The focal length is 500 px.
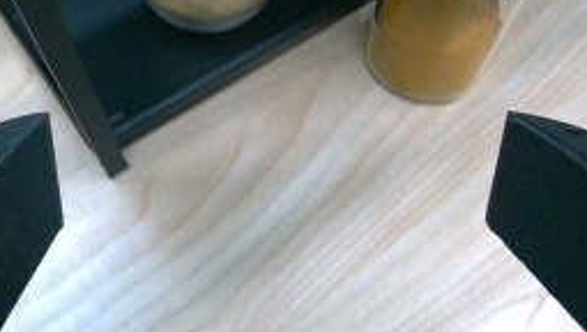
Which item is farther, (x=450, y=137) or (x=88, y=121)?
(x=450, y=137)

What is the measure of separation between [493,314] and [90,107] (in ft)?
0.602

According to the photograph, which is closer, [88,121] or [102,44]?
[88,121]

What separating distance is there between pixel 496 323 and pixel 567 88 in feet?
0.466

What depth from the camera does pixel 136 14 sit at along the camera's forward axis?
264 millimetres

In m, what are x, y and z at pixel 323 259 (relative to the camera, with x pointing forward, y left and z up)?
(0.225, -0.012, -0.041)

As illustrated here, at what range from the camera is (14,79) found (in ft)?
0.861

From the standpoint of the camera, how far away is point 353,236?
232 millimetres

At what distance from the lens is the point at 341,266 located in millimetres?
224

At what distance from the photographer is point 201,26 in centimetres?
25.6

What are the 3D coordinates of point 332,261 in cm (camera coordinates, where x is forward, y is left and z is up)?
(22.5, -1.6, -4.1)

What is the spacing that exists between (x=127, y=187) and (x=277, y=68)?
4.22 inches

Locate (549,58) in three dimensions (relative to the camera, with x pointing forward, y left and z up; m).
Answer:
(0.296, -0.143, 0.061)

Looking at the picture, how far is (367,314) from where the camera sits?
0.215 m

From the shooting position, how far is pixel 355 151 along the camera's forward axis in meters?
0.256

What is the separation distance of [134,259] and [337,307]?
0.090 metres

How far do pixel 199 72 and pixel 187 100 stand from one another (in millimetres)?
15

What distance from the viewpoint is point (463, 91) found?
0.883 ft

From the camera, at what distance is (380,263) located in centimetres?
22.7

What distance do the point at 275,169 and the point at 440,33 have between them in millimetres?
99
